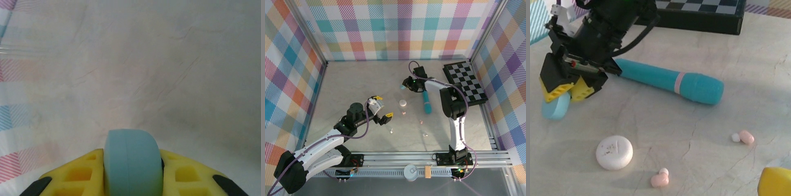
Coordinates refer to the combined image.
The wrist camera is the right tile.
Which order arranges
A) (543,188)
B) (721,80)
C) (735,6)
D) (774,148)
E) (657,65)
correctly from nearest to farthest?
(543,188) → (774,148) → (721,80) → (657,65) → (735,6)

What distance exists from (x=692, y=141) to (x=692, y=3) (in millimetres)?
385

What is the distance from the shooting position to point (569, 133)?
35.9 cm

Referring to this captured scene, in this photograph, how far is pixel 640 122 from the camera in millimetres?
373

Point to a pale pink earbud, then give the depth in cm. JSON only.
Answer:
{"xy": [660, 178], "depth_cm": 29.4}

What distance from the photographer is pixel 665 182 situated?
29.3 centimetres

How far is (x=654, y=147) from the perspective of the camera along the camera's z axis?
1.111 feet

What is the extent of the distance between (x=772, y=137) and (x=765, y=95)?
0.278 ft

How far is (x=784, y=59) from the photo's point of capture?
0.477 m

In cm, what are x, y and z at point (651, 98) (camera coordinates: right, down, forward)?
(-1.6, 0.1, 41.0)

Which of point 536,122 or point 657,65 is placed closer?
point 536,122

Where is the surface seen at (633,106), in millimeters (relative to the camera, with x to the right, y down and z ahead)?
(-45, 14, 398)

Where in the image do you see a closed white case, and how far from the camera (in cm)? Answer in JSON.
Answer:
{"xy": [613, 152], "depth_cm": 30.9}

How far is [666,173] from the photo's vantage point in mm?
302

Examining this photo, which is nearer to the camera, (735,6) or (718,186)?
(718,186)

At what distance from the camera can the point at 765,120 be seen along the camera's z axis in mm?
368

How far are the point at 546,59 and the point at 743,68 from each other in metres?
0.345

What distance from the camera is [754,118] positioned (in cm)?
37.3

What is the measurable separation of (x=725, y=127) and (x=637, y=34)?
332 millimetres
